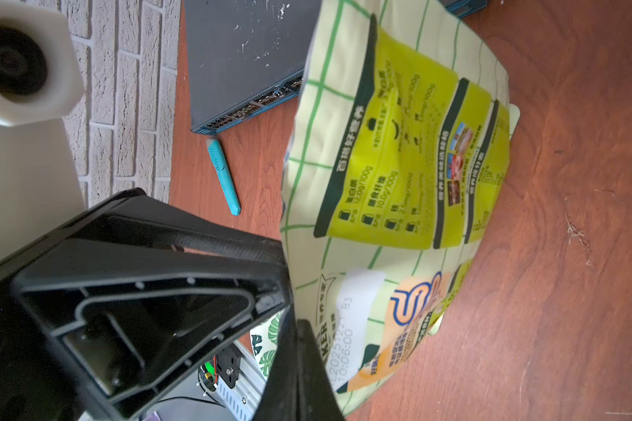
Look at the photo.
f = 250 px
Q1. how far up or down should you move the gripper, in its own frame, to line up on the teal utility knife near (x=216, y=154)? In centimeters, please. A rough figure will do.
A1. 6 centimeters down

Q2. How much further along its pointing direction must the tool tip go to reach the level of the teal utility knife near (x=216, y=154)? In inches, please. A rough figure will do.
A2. About 15 inches

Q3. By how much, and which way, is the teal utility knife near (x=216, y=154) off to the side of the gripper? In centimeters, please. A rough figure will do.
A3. 16 centimeters left

